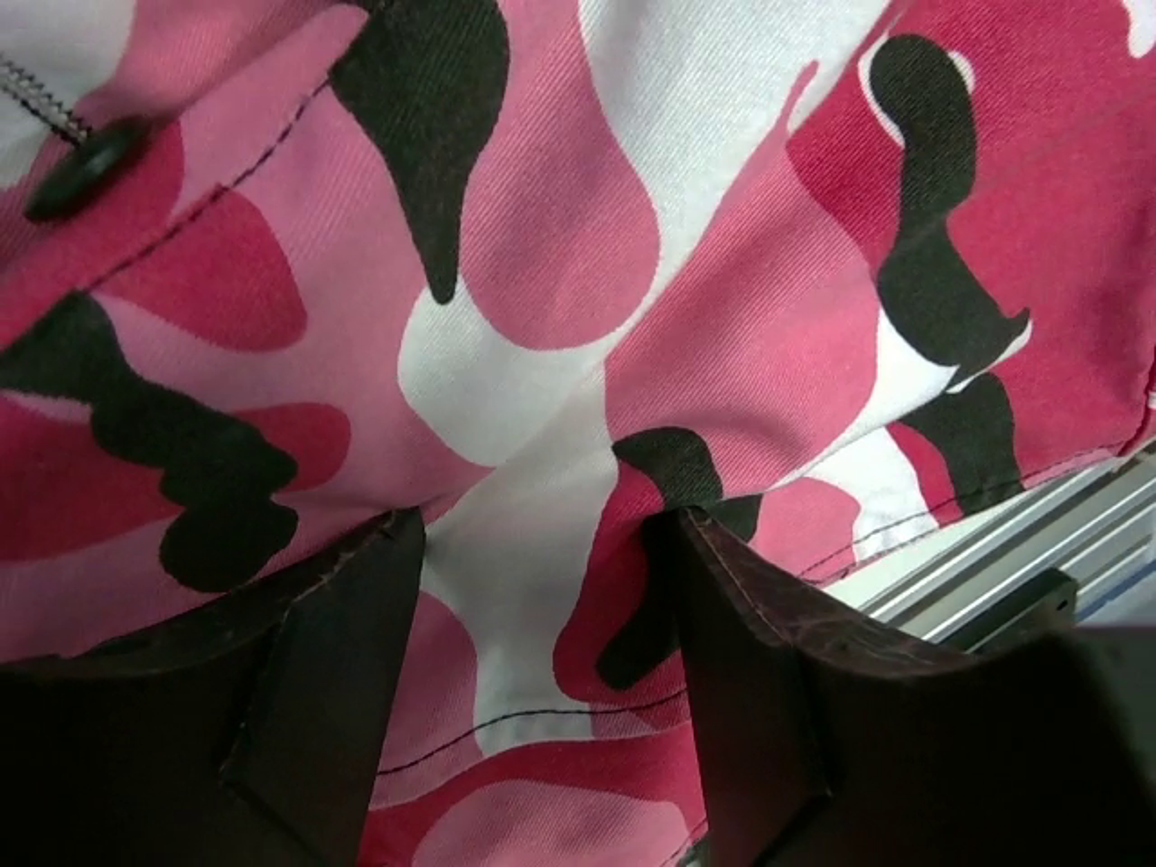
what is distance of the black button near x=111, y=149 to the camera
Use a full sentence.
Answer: The depth of the black button near x=111, y=149 is 0.086 m.
